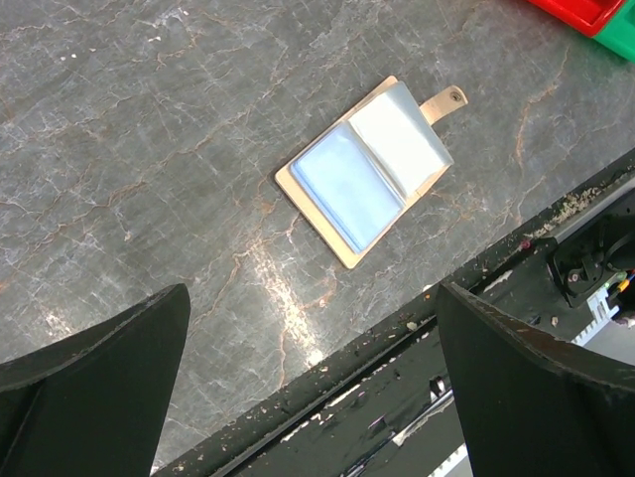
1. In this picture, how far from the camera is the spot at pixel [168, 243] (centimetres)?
It's about 31.8 cm away.
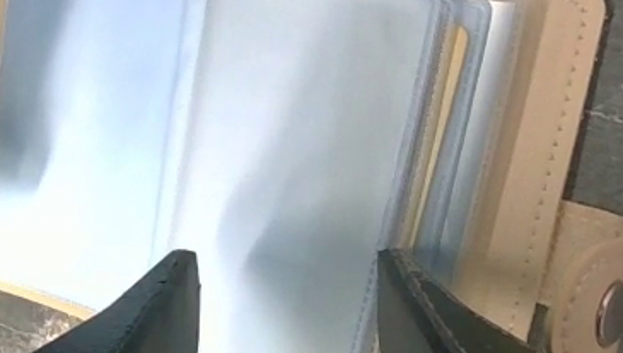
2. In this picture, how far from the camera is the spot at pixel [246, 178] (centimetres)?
It's about 16.8 cm away.
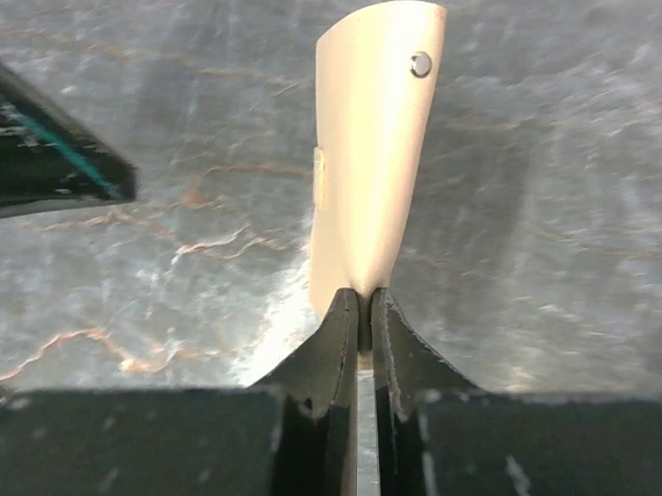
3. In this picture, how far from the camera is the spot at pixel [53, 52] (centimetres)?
It's about 30.4 cm away.
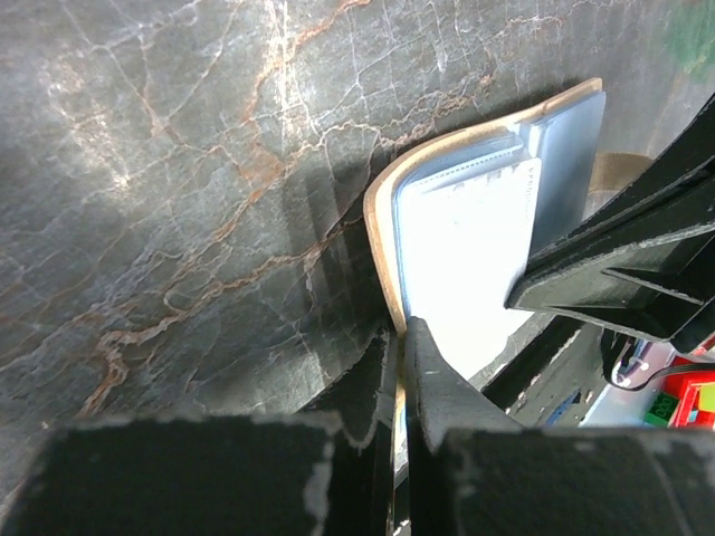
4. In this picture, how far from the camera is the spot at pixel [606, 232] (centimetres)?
It's about 17.0 cm away.
